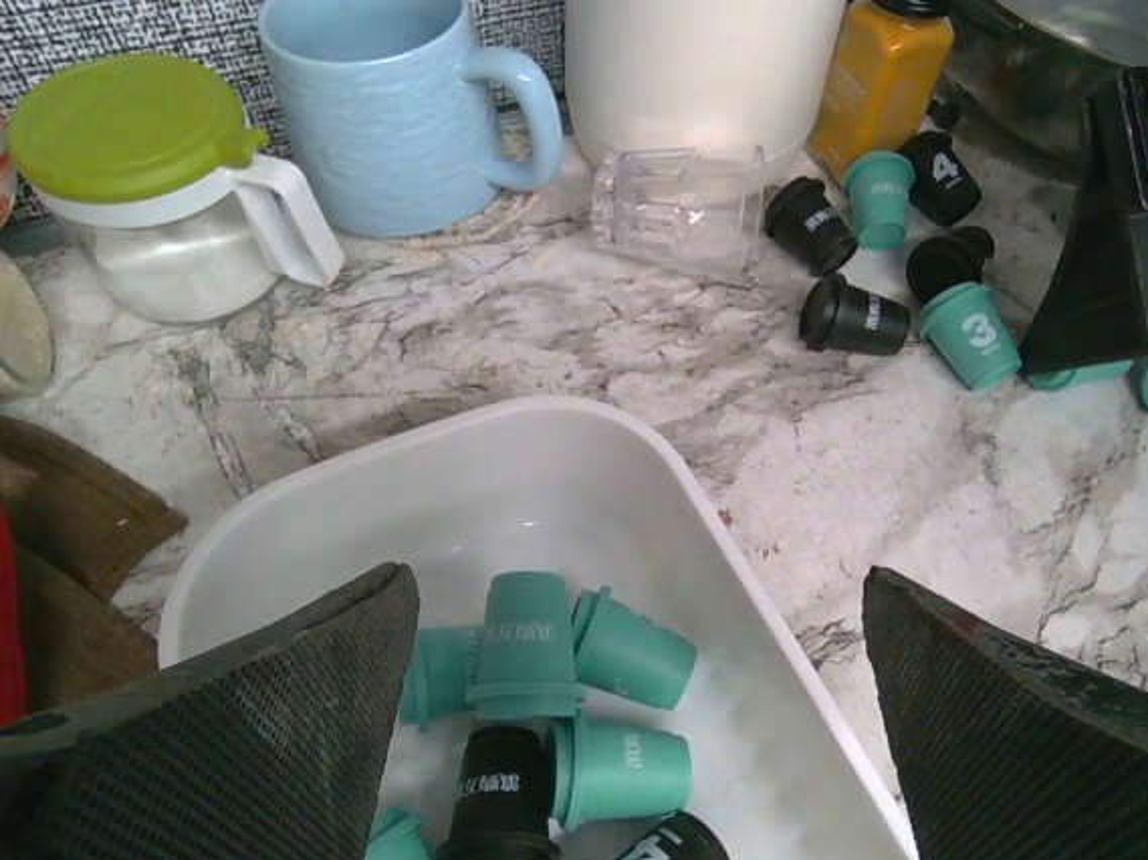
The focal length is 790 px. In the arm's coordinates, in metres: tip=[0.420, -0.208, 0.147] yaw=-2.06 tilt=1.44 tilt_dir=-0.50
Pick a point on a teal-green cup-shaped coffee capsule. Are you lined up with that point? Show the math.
Teal-green cup-shaped coffee capsule: pixel (630, 657)
Spot straight below the gripper: (597, 735)
Gap right in the image ≈ 0.010 m
Gap up in the image ≈ 0.026 m
Image right, in the arm's axes = (cos(yaw), sin(yaw)) = (cos(-2.06), sin(-2.06)) = (-0.470, -0.883)
Image up, in the arm's axes = (-sin(yaw), cos(yaw)) = (0.883, -0.470)
Move = gap right * image right + gap up * image up = 0.010 * (-0.470, -0.883) + 0.026 * (0.883, -0.470) = (0.018, -0.021) m
Target = tip + move = (0.420, -0.208) + (0.018, -0.021) = (0.438, -0.229) m
Distance to move = sqrt(0.018^2 + (-0.021)^2) = 0.028 m
Lined up (within 0.02 m)? 0.028 >= 0.02, so no
